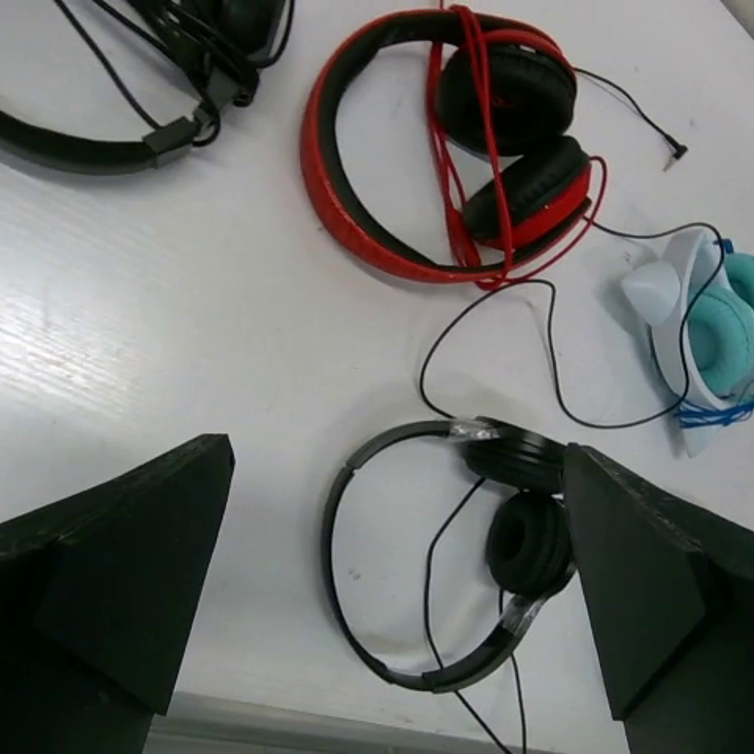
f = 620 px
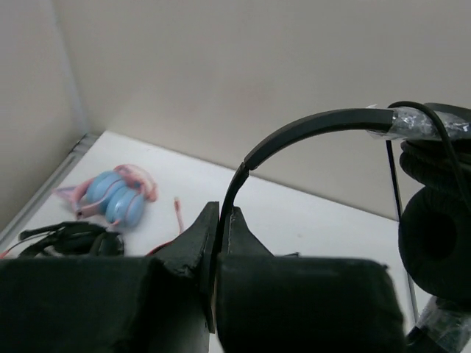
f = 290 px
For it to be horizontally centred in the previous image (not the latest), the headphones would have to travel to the left.
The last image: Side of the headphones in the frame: left.
